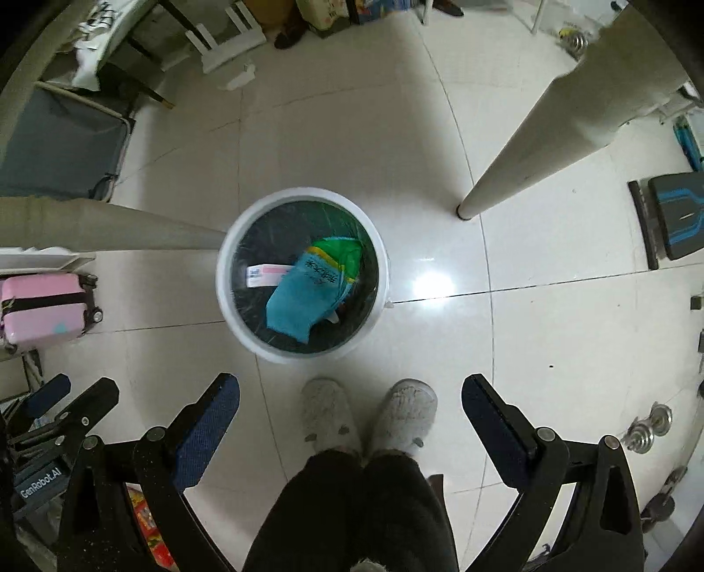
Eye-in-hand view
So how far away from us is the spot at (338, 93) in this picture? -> 57.2 centimeters.
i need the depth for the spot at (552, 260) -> It's about 53.4 centimeters away.
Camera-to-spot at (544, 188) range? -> Depth: 52.2 centimeters.
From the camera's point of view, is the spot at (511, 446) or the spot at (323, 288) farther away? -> The spot at (323, 288) is further away.
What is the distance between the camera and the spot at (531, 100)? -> It's 49.6 centimeters away.
